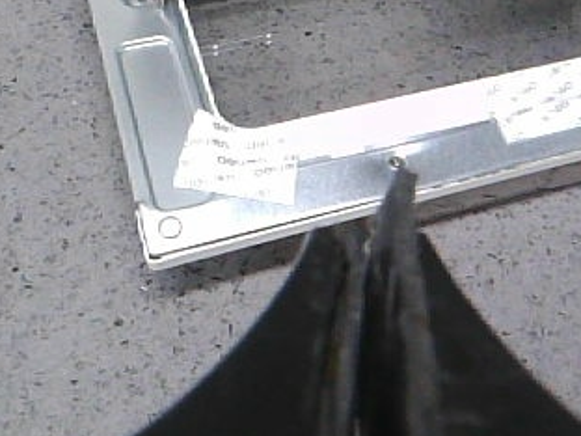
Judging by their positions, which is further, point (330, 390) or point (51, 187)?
point (51, 187)

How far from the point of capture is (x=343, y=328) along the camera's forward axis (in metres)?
0.102

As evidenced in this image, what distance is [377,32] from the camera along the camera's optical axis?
378 mm

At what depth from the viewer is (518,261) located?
0.318 meters

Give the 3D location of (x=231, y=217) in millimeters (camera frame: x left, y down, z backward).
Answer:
(18, 0, -286)

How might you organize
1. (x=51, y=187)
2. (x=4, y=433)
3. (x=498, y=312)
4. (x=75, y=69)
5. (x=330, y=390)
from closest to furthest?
(x=330, y=390), (x=4, y=433), (x=498, y=312), (x=51, y=187), (x=75, y=69)

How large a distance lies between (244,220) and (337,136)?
0.144ft

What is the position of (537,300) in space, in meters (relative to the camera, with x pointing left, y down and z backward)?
(-0.083, 0.028, -0.310)

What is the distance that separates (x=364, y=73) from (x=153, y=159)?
0.356 ft

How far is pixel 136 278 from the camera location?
1.032ft

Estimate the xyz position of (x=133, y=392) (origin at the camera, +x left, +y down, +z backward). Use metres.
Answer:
(0.047, 0.052, -0.294)

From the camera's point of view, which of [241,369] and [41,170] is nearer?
[241,369]

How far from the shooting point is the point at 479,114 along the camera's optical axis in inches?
12.19

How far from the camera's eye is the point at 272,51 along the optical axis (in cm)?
37.1

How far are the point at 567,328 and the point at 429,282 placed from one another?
0.709ft

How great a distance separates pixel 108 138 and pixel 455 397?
0.928ft

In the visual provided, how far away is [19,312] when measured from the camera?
0.308 m

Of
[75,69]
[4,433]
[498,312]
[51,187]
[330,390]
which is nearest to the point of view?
[330,390]

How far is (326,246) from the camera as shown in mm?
119

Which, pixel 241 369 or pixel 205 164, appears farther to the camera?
pixel 205 164

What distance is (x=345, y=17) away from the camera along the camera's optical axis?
15.06 inches

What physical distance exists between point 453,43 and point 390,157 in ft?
0.327

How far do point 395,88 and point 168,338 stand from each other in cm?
13.3
